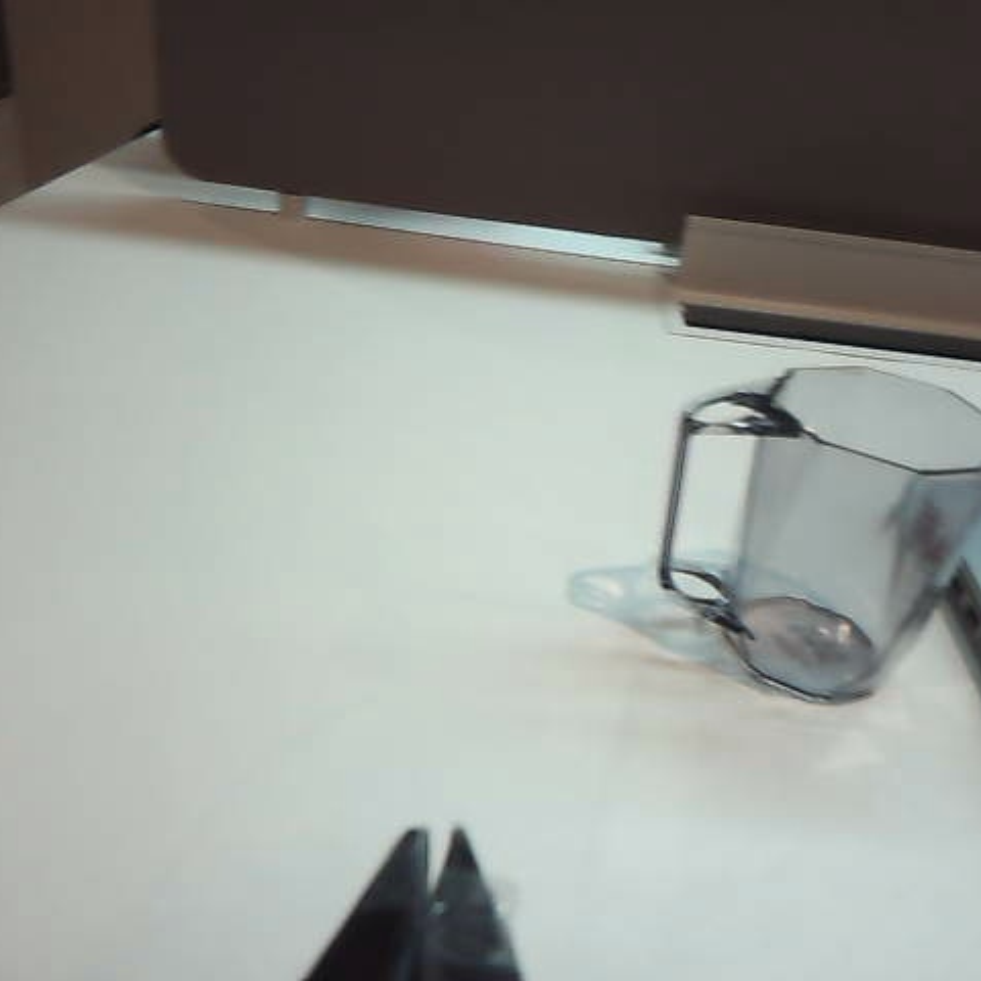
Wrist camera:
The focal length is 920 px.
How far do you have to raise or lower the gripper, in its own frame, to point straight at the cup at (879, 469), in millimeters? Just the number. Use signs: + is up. -52
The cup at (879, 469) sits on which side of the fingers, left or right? right
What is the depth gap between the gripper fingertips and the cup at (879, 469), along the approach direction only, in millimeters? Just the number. 188
